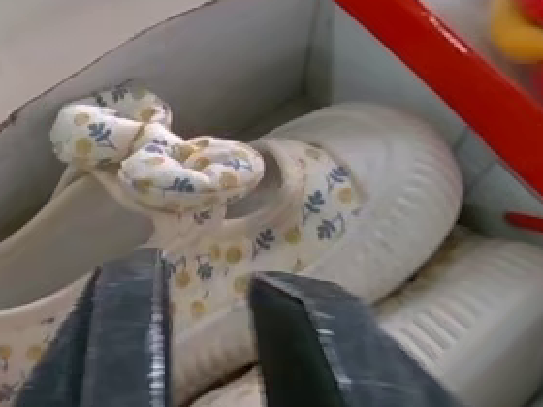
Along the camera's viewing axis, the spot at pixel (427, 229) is 9 in out.
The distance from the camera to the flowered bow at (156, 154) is 8 in.
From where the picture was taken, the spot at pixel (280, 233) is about 9 in away.
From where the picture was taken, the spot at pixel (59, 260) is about 9 in away.
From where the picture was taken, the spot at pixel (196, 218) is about 8 in away.
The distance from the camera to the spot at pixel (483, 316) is 9 in.
